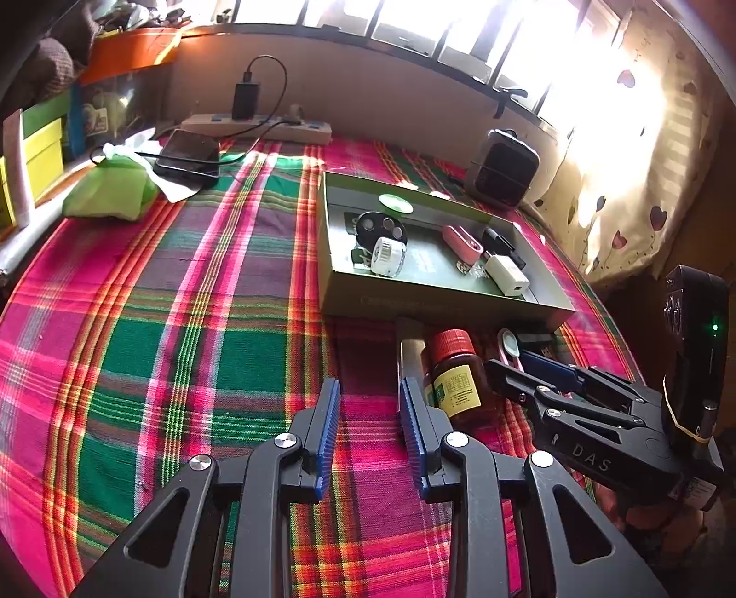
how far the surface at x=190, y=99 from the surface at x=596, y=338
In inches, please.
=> 32.5 inches
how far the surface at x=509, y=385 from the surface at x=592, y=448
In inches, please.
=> 2.7 inches
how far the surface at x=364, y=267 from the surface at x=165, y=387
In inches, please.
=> 6.4 inches
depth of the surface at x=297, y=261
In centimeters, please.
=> 20.3 centimeters
